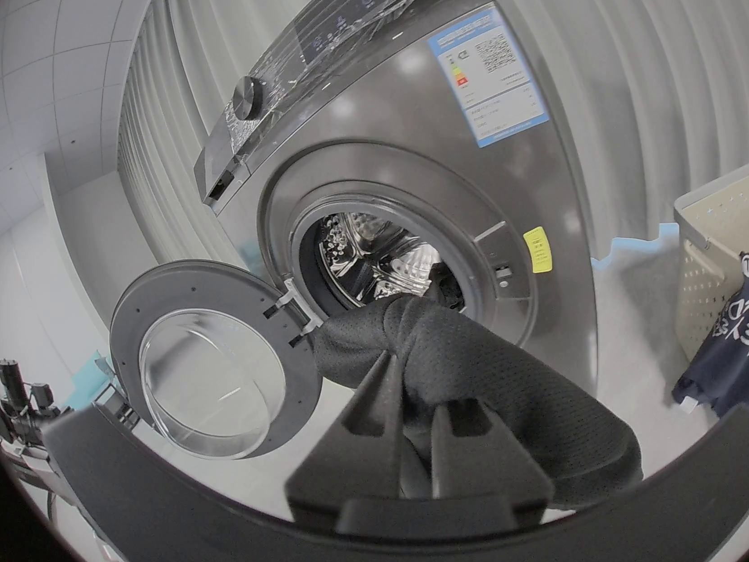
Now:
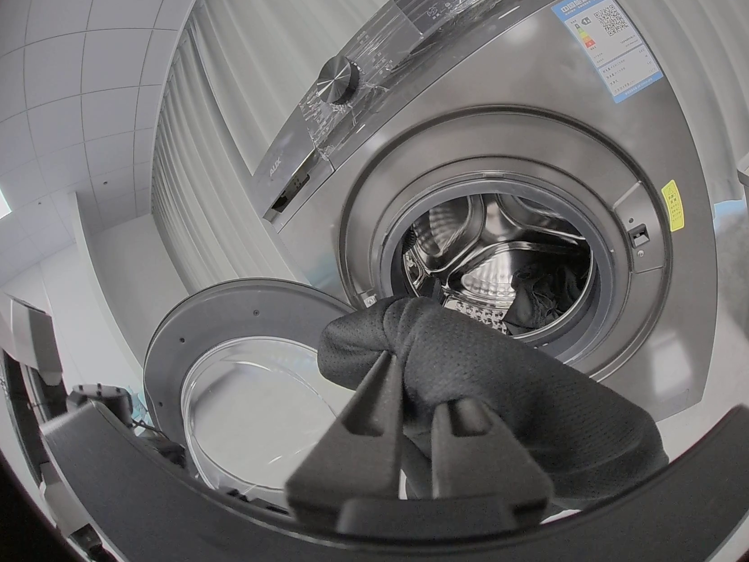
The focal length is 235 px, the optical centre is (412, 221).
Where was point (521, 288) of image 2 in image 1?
[433, 281]
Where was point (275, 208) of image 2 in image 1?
[211, 196]
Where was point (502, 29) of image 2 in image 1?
[376, 63]
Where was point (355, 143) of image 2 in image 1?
[262, 155]
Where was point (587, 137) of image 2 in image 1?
[449, 176]
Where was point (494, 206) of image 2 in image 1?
hidden
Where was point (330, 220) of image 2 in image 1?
[252, 214]
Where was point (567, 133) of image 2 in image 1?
[430, 170]
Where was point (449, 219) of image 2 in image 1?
hidden
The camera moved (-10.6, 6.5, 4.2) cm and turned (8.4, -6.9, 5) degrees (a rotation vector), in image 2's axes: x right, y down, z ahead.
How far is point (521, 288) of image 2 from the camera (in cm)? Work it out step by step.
Match in image 1: (433, 281)
Lens distortion: too large to triangulate
Depth by eye ≈ 46.6 cm
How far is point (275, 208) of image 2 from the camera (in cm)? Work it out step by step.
Match in image 1: (211, 196)
Lens distortion: too large to triangulate
Depth by eye ≈ 38.0 cm
